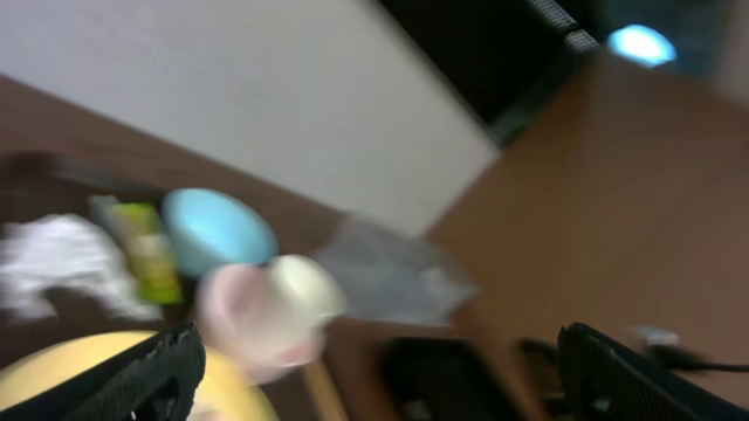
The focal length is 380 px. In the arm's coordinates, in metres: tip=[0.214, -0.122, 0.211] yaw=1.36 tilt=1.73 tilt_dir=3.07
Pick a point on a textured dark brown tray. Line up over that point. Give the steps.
Textured dark brown tray: pixel (48, 181)
Spot straight below the gripper: below the picture
Gap right in the picture ≈ -0.233 m
Gap up in the picture ≈ 0.266 m
Picture right, in the arm's axes = (cos(yaw), sin(yaw)) = (cos(1.36), sin(1.36)) = (0.209, 0.978)
Picture up, in the arm's axes = (-sin(yaw), cos(yaw)) = (-0.978, 0.209)
Move = gap right · picture right + gap up · picture up = -0.233 · (0.209, 0.978) + 0.266 · (-0.978, 0.209) = (-0.309, -0.172) m
Target = tip + move = (0.214, -0.122) + (-0.309, -0.172) = (-0.095, -0.294) m
Distance to move = √((-0.309)² + (-0.172)²) = 0.354 m
Lined up before moving (within 0.02 m)? 0.354 ≥ 0.02, so no
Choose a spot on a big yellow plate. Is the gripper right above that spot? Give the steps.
Big yellow plate: pixel (63, 360)
Spot straight below the gripper: below the picture
Gap right in the picture ≈ -0.088 m
Gap up in the picture ≈ 0.119 m
Picture right, in the arm's axes = (cos(yaw), sin(yaw)) = (cos(1.36), sin(1.36)) = (0.209, 0.978)
Picture up, in the arm's axes = (-sin(yaw), cos(yaw)) = (-0.978, 0.209)
Move = gap right · picture right + gap up · picture up = -0.088 · (0.209, 0.978) + 0.119 · (-0.978, 0.209) = (-0.135, -0.061) m
Target = tip + move = (0.214, -0.122) + (-0.135, -0.061) = (0.079, -0.183) m
Distance to move = √((-0.135)² + (-0.061)²) = 0.148 m
Lined up (within 0.02 m)? 0.148 ≥ 0.02, so no
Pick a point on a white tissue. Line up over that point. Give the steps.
White tissue: pixel (61, 253)
Spot straight below the gripper: below the picture
Gap right in the picture ≈ -0.150 m
Gap up in the picture ≈ 0.179 m
Picture right, in the arm's axes = (cos(yaw), sin(yaw)) = (cos(1.36), sin(1.36)) = (0.209, 0.978)
Picture up, in the arm's axes = (-sin(yaw), cos(yaw)) = (-0.978, 0.209)
Move = gap right · picture right + gap up · picture up = -0.150 · (0.209, 0.978) + 0.179 · (-0.978, 0.209) = (-0.206, -0.109) m
Target = tip + move = (0.214, -0.122) + (-0.206, -0.109) = (0.008, -0.231) m
Distance to move = √((-0.206)² + (-0.109)²) = 0.233 m
Lined up before moving (within 0.02 m)? 0.233 ≥ 0.02, so no
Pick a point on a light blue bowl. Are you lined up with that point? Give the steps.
Light blue bowl: pixel (219, 233)
Spot straight below the gripper: below the picture
Gap right in the picture ≈ -0.092 m
Gap up in the picture ≈ 0.354 m
Picture right, in the arm's axes = (cos(yaw), sin(yaw)) = (cos(1.36), sin(1.36)) = (0.209, 0.978)
Picture up, in the arm's axes = (-sin(yaw), cos(yaw)) = (-0.978, 0.209)
Move = gap right · picture right + gap up · picture up = -0.092 · (0.209, 0.978) + 0.354 · (-0.978, 0.209) = (-0.365, -0.016) m
Target = tip + move = (0.214, -0.122) + (-0.365, -0.016) = (-0.151, -0.138) m
Distance to move = √((-0.365)² + (-0.016)²) = 0.365 m
Lined up (within 0.02 m)? 0.365 ≥ 0.02, so no
